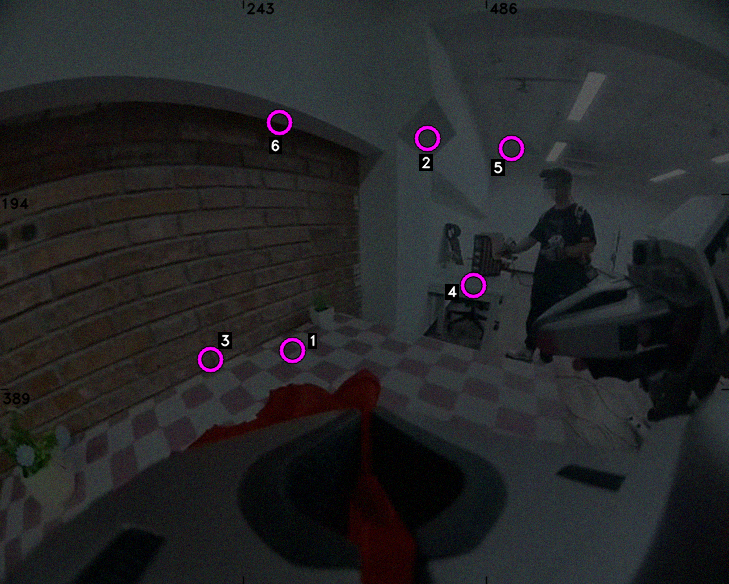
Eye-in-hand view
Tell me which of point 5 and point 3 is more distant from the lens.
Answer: Point 5
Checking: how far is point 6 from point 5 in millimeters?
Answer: 5603 mm
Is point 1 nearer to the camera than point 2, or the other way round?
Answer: Point 1
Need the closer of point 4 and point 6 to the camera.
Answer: Point 6
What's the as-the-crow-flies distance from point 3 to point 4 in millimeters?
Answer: 1353 mm
